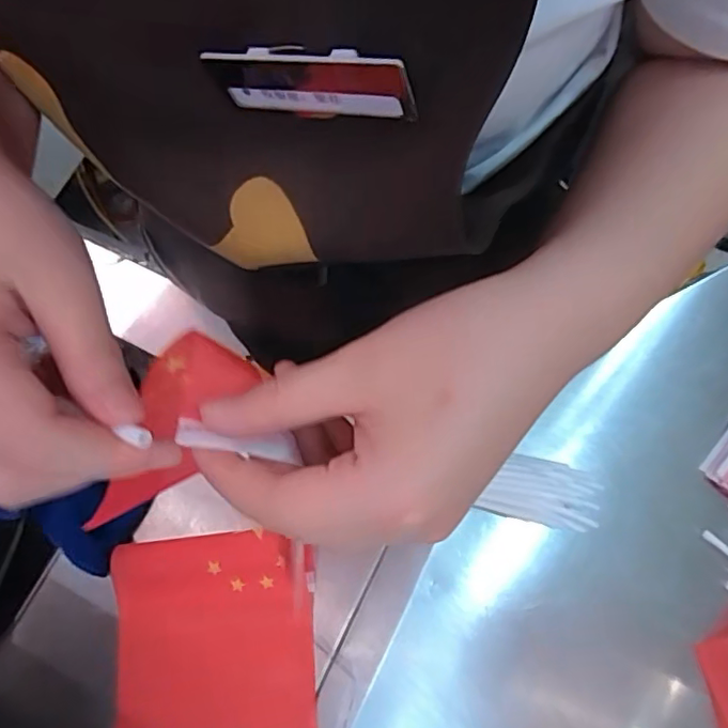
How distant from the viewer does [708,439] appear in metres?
0.470

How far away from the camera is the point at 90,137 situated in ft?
0.916

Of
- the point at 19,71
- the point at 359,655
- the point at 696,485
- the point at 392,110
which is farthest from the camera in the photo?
the point at 696,485

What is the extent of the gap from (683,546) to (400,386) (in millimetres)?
391

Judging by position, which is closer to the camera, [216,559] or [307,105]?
[307,105]

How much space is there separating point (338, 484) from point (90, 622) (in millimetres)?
377

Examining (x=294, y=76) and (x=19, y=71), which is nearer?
(x=294, y=76)

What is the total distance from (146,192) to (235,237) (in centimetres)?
6.4

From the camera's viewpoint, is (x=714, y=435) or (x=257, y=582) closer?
(x=257, y=582)

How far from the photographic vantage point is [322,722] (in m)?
0.400

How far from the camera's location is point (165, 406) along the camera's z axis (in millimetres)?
200

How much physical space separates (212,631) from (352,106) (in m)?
0.358

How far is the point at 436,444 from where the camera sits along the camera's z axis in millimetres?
169

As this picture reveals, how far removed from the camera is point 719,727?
43.1cm

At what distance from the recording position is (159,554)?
1.387 feet

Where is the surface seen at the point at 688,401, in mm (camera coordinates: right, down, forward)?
(268, 31, 486)

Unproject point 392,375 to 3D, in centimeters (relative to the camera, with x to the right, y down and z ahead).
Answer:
(0.9, 0.4, 18.0)

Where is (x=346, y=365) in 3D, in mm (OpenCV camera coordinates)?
(-5, 0, 187)

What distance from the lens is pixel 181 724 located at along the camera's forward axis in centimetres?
40.7

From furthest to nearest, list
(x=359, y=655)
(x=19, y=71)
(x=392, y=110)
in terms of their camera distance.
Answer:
(x=359, y=655), (x=19, y=71), (x=392, y=110)

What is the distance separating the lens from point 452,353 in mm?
179

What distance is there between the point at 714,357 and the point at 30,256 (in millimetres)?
495

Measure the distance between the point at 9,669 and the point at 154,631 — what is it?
13.4 centimetres
